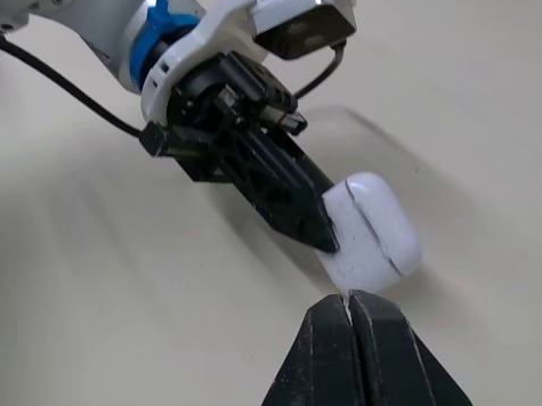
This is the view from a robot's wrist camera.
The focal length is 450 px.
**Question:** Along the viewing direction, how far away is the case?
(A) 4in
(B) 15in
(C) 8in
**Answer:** (C)

